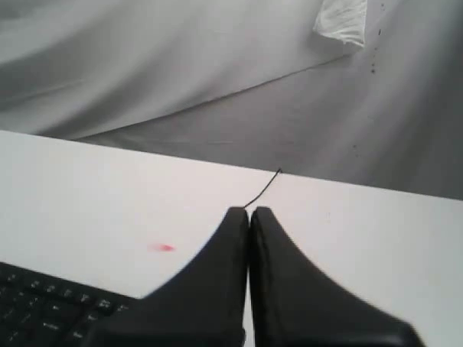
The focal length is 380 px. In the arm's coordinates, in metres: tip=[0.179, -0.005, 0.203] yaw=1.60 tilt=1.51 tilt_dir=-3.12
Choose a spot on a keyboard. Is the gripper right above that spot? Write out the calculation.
Keyboard: at (47, 310)
Where the gripper would land: below the image
Offset right in the image ~ -0.162 m
Offset up in the image ~ 0.153 m
Image right, in the arm's axes = (cos(yaw), sin(yaw)) = (cos(1.60), sin(1.60)) = (-0.029, 1.000)
Image up, in the arm's axes = (-sin(yaw), cos(yaw)) = (-1.000, -0.029)
Move = offset right * image right + offset up * image up = -0.162 * (-0.029, 1.000) + 0.153 * (-1.000, -0.029) = (-0.148, -0.166) m
Goal = tip + move = (0.179, -0.005) + (-0.148, -0.166) = (0.031, -0.171) m
Length of the move = sqrt((-0.148)**2 + (-0.166)**2) = 0.222 m
Lined up (within 0.02 m)? 0.222 >= 0.02, so no
